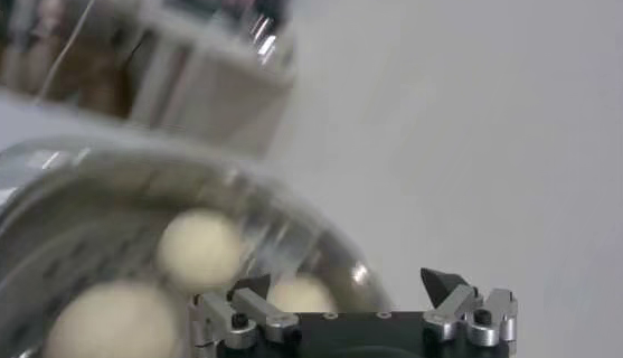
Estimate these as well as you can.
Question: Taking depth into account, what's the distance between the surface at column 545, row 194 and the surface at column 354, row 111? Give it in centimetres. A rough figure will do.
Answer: 38 cm

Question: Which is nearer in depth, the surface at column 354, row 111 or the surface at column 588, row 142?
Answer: The surface at column 588, row 142

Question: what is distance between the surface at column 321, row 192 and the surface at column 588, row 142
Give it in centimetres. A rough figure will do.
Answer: 46 cm

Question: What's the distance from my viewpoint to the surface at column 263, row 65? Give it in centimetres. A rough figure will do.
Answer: 86 cm

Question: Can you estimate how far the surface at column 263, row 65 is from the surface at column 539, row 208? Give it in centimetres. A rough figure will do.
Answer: 65 cm

